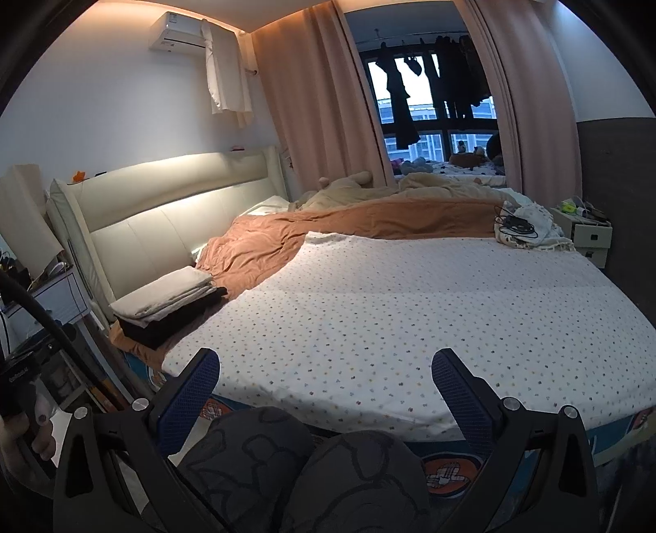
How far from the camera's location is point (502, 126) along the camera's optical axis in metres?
1.17

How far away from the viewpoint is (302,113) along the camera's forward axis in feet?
5.17

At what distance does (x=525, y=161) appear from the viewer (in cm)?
119.4

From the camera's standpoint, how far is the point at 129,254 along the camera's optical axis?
2.613 ft

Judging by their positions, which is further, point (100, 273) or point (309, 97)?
point (309, 97)

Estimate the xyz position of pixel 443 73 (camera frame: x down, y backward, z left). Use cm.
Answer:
(-163.7, -144.7, -95.0)

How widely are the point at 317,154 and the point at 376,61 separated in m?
1.17

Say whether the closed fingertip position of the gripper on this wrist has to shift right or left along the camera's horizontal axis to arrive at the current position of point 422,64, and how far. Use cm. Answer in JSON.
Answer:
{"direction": "right", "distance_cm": 81.4}

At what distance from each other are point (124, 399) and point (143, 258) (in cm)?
54.2

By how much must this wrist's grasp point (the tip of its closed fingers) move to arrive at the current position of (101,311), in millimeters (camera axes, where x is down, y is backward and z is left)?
(72, -510, 747)

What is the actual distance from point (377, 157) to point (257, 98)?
1059 millimetres

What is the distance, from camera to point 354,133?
1438mm

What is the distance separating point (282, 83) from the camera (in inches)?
59.57

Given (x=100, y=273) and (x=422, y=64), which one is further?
(x=422, y=64)

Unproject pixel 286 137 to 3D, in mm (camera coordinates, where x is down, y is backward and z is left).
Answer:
(-1021, -1696, 275)

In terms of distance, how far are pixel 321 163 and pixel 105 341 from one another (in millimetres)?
1639

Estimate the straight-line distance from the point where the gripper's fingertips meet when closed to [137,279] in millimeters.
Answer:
1000

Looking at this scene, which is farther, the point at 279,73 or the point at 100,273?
the point at 279,73

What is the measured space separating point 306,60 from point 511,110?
142.7 centimetres

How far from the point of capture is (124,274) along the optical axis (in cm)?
77.0

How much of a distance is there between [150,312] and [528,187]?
1968 mm

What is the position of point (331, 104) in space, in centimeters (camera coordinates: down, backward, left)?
(-115.9, -146.7, -4.9)

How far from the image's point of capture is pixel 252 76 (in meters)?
1.51

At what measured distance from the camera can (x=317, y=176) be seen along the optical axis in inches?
68.37
